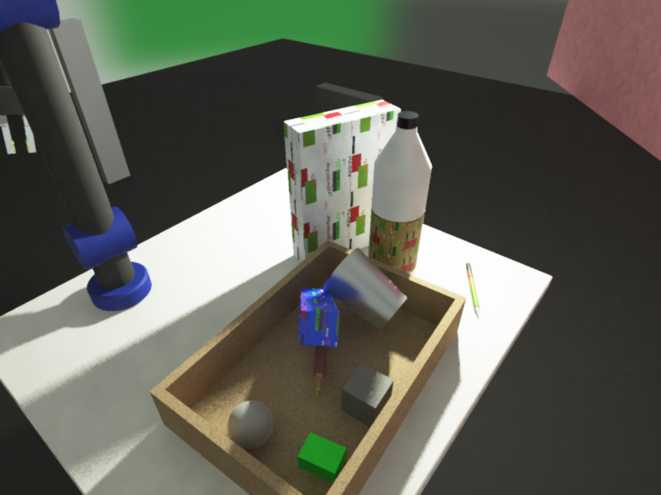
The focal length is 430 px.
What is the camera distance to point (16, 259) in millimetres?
2232

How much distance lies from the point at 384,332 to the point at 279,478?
0.305 m

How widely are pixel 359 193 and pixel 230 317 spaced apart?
0.318 meters

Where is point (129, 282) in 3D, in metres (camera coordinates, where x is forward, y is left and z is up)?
(0.751, 0.348, -0.061)

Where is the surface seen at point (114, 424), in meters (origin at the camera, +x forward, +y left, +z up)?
(0.580, 0.289, -0.237)

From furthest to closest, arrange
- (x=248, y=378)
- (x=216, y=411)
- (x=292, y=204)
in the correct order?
(x=292, y=204) > (x=248, y=378) > (x=216, y=411)

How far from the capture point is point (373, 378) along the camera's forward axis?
575 mm

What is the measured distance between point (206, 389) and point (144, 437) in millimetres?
94

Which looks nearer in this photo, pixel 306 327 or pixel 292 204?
pixel 306 327

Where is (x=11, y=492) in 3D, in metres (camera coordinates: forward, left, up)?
(1.331, 0.978, -0.753)

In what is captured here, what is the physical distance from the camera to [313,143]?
0.688m

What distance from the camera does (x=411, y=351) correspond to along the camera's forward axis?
67.1 cm

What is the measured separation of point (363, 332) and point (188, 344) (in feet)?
0.917

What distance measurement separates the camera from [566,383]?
163.4cm

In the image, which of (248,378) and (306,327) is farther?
(248,378)

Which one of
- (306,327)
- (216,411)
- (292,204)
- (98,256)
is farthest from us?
(292,204)

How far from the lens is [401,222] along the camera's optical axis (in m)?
0.684

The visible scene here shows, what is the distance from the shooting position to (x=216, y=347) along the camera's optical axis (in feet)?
1.956

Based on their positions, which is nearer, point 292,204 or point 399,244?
point 399,244

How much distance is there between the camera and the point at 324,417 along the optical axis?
58.4 cm

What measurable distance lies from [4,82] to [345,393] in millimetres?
829

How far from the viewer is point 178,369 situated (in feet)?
1.838

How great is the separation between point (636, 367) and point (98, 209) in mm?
1927
